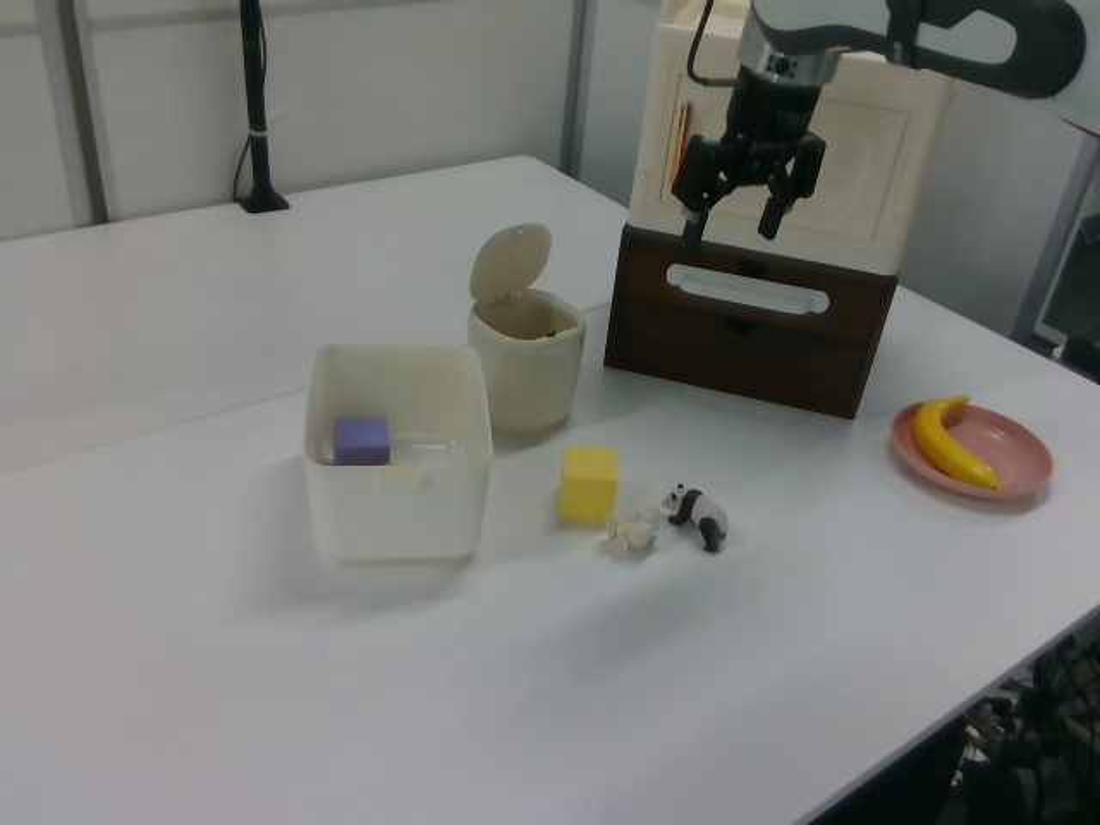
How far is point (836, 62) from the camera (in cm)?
89.2
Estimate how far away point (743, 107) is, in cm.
92.2
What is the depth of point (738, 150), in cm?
94.3
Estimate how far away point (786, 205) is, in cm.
101.3
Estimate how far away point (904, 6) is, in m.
0.681
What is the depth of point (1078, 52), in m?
0.622
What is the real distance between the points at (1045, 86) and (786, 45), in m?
0.195
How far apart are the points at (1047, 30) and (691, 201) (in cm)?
37.1
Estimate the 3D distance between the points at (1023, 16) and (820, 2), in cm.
14.1
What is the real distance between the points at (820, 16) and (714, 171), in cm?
25.7
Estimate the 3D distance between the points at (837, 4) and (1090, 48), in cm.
16.8
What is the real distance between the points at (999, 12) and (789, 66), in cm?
25.3
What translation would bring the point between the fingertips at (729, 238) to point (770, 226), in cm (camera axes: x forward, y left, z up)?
0.9, -4.2, 1.3
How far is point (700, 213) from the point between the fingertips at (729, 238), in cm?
6.1
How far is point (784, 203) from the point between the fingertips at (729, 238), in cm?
6.1
